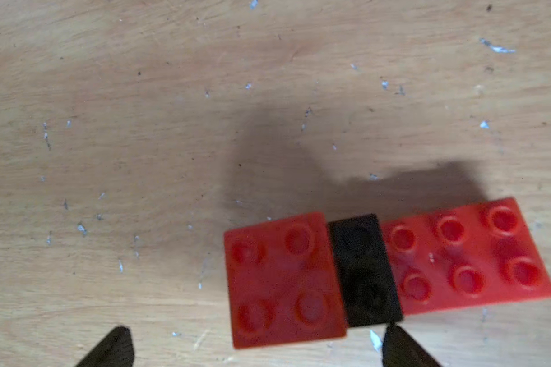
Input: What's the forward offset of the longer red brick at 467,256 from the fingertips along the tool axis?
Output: 0.8 inches.
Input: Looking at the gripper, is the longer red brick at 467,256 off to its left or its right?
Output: Right.
